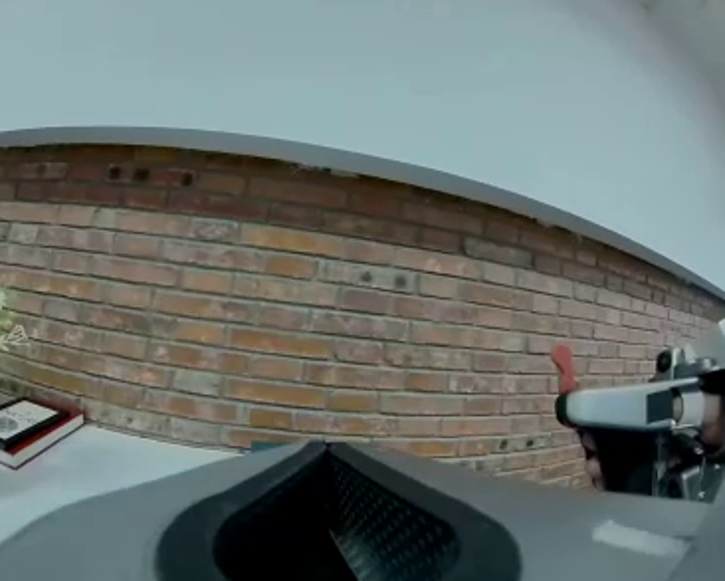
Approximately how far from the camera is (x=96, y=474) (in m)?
0.367

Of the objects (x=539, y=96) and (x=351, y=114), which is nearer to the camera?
(x=351, y=114)

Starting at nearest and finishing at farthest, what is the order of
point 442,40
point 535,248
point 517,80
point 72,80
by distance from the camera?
1. point 72,80
2. point 442,40
3. point 517,80
4. point 535,248

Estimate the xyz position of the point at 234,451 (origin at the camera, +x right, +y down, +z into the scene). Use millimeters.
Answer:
(-291, 379, 605)

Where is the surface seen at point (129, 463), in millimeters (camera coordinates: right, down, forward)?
(-463, 355, 443)

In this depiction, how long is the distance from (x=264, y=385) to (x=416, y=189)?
1.983 ft

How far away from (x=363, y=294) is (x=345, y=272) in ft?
0.216

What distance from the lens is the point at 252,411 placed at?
62.3cm

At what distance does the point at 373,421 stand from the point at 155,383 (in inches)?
20.76

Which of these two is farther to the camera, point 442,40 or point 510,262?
point 510,262

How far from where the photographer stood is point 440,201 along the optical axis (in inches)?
29.94

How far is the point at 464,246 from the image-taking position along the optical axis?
2.539ft

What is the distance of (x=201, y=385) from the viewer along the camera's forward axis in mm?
595

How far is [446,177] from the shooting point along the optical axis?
628mm

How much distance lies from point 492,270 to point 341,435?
0.577 metres

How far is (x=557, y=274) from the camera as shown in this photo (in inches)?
33.89

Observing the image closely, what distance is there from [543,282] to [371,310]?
54.2cm

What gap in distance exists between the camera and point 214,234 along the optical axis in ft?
2.024

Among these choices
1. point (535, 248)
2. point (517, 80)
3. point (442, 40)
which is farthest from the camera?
point (535, 248)

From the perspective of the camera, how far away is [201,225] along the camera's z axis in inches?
23.98

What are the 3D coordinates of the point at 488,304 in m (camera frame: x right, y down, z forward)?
(0.338, 0.036, 0.787)

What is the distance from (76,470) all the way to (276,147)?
754 mm

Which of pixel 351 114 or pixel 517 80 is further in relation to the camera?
pixel 517 80
